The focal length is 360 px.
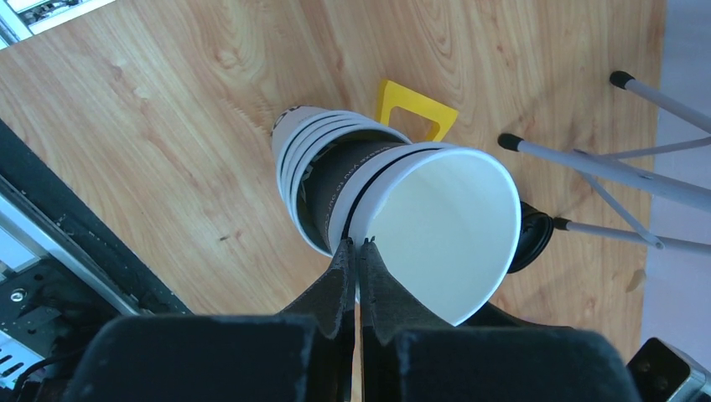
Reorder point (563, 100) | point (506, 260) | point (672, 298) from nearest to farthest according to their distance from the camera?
point (506, 260)
point (563, 100)
point (672, 298)

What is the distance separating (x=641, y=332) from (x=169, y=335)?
112.1 cm

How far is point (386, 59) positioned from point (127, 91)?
231 mm

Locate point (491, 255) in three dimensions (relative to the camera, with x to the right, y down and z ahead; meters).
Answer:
(0.064, 0.025, 0.180)

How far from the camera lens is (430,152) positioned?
0.147 metres

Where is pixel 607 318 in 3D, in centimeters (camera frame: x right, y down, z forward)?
(52.5, 24.5, 76.8)

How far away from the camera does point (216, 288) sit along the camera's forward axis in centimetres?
38.7

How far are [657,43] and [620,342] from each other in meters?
0.676

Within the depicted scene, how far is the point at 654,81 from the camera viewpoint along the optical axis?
52.7cm

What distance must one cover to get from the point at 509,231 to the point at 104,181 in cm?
32.2

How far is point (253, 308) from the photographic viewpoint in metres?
0.415

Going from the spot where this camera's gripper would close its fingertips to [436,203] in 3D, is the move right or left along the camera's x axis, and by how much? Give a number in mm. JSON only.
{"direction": "right", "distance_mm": 41}

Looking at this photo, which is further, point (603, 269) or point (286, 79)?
point (603, 269)

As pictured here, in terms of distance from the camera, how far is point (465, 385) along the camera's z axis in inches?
1.21

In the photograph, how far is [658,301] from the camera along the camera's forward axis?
76.6 centimetres

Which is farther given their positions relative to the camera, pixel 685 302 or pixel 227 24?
pixel 685 302

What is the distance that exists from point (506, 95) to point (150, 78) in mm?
374

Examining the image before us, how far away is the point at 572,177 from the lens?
0.540 metres

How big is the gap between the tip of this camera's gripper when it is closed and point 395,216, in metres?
0.055

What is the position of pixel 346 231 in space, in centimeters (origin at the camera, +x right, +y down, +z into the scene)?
(-0.6, 1.1, 15.1)

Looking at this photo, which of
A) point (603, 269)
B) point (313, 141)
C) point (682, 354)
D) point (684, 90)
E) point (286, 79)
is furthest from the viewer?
point (603, 269)

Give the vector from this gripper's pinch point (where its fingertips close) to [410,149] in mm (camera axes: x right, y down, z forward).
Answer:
(22, -41, 5)

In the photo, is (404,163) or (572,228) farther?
(572,228)

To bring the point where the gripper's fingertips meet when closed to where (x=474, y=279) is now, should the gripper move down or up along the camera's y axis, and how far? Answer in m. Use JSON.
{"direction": "down", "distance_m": 0.020}

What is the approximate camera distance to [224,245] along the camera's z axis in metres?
0.372

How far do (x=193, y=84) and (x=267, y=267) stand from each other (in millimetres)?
201

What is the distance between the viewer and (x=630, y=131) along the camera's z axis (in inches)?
21.73
